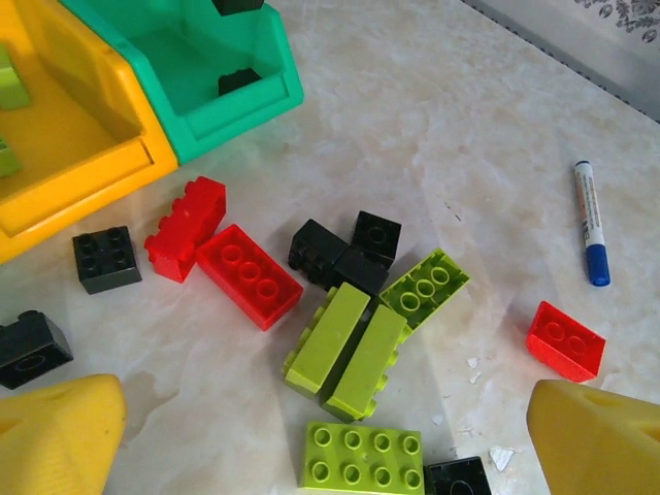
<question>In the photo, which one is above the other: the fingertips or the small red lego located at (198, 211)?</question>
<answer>the small red lego located at (198, 211)</answer>
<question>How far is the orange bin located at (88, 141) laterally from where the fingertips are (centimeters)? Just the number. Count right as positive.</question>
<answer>-17.7</answer>
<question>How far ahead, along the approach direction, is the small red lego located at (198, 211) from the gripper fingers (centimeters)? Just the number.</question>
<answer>17.0</answer>
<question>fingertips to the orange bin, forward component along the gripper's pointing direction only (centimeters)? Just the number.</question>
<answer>23.3</answer>
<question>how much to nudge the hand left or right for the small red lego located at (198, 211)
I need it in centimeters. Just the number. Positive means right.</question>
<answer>-8.0</answer>
